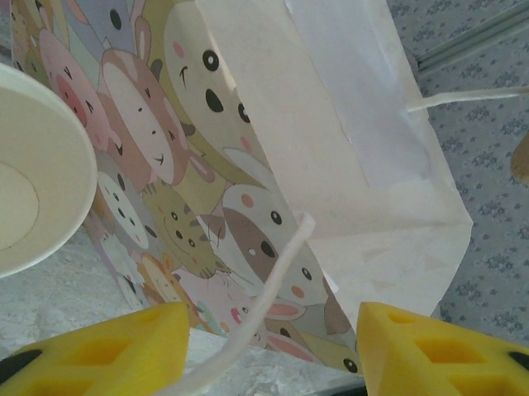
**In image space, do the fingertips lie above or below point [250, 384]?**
above

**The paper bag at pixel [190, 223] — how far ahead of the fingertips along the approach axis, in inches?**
2.1

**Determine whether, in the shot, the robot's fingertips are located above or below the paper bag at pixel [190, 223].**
below

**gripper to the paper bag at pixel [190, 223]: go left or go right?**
left

